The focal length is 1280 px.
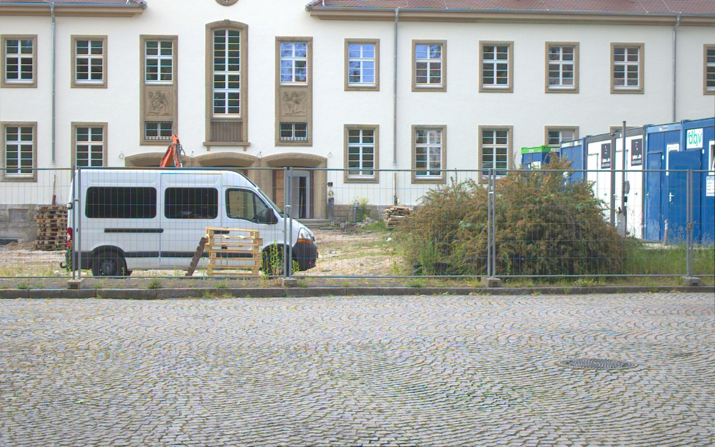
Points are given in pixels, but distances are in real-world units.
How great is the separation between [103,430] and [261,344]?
4.92 m

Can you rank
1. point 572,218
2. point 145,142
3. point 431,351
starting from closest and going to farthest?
point 431,351, point 572,218, point 145,142

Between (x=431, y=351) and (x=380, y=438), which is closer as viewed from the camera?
(x=380, y=438)

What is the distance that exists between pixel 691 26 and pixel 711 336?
45206mm

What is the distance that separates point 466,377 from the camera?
426 inches

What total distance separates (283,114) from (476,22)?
9360 mm

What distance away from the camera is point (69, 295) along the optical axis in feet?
64.9

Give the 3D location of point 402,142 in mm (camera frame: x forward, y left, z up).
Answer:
(55822, -2057, 3339)

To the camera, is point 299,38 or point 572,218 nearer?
point 572,218

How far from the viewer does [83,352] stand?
12271mm

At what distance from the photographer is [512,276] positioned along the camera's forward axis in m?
22.4

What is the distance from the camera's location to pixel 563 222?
22.9 m

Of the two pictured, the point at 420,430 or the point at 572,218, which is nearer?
the point at 420,430

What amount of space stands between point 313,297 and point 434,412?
10.8 meters

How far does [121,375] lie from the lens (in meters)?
10.8

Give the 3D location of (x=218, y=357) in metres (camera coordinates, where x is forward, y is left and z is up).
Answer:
(12.06, 1.29, -1.29)

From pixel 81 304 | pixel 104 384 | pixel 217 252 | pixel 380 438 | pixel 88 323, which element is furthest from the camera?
pixel 217 252

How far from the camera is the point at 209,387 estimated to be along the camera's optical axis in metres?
10.1

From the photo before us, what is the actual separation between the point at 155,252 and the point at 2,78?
3042 centimetres

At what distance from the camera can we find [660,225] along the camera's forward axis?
29775mm

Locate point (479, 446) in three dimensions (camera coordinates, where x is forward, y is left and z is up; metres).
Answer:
(7.86, -0.77, -1.39)

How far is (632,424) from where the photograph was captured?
28.2 ft

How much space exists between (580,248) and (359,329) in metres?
9.16
